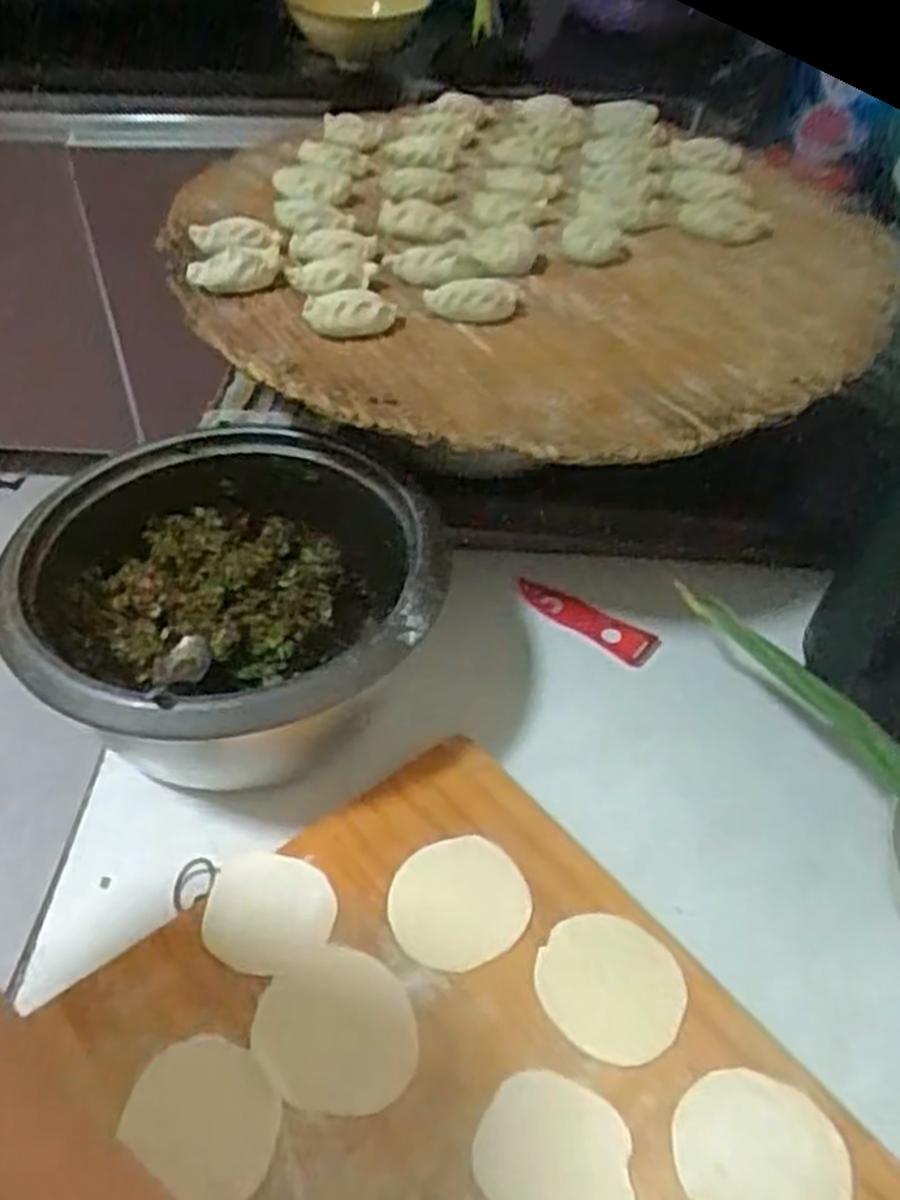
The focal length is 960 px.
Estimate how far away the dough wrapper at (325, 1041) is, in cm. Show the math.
Endpoints: (332, 943), (332, 1116)
Physical span ~ 8.2 cm
Apparent span = 1116 - 943 = 173 px
Depth = focal length * physical span / apparent span = 960 * 8.2 / 173 = 45.5 cm
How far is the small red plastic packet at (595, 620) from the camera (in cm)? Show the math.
Endpoints: (518, 588), (652, 656)
Physical span ~ 10.5 cm
Apparent span = sqrt((652 - 518)**2 + (656 - 588)**2) = 150 px
Depth = focal length * physical span / apparent span = 960 * 10.5 / 150 = 67.2 cm
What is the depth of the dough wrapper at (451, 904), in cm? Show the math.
Endpoints: (387, 904), (532, 904)
Physical span ~ 7.5 cm
Apparent span = 532 - 387 = 145 px
Depth = focal length * physical span / apparent span = 960 * 7.5 / 145 = 49.7 cm
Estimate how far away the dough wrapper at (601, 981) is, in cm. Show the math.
Endpoints: (535, 990), (688, 990)
Physical span ~ 7.4 cm
Apparent span = 688 - 535 = 153 px
Depth = focal length * physical span / apparent span = 960 * 7.4 / 153 = 46.4 cm
